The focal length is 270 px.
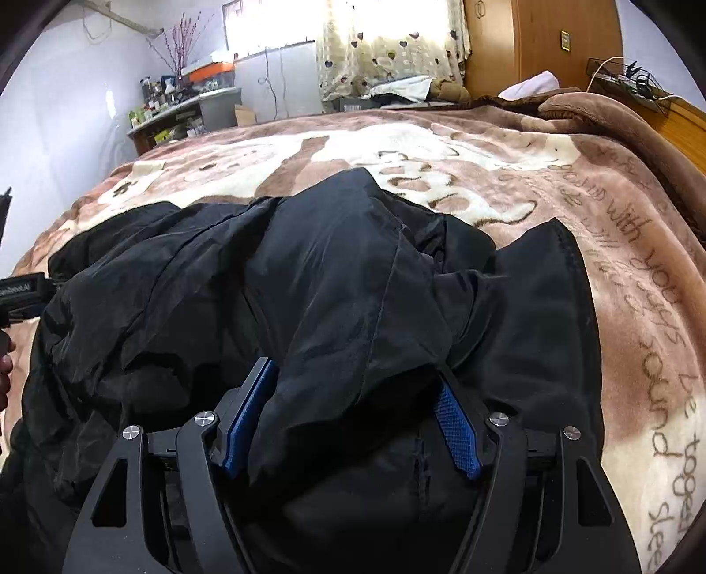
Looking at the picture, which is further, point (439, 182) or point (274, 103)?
point (274, 103)

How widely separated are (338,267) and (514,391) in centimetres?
9.9

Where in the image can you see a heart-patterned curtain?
(388, 39)

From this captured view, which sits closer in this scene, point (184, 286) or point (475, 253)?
point (184, 286)

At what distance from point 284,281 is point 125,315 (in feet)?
0.323

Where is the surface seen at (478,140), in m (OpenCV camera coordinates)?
(0.288, -0.355, 0.496)

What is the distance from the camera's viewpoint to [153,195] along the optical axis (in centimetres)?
47.5

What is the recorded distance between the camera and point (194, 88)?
45.01 inches

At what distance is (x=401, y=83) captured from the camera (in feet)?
3.756

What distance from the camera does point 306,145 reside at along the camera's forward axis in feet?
1.755

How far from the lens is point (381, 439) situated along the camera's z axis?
94 mm

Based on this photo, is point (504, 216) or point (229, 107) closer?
point (504, 216)

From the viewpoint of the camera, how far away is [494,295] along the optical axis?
5.15 inches

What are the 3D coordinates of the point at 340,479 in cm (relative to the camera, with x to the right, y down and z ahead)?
(-0.4, 6.7, 8.4)

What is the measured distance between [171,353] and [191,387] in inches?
0.78

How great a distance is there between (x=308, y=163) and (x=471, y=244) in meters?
0.361

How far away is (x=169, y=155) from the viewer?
0.731 metres

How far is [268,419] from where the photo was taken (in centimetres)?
8.2
